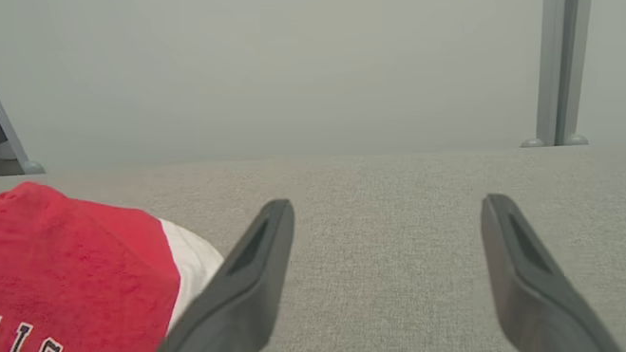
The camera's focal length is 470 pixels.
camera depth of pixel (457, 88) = 29 inches
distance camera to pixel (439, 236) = 13 inches
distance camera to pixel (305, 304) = 12 inches
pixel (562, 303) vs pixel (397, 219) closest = pixel (562, 303)
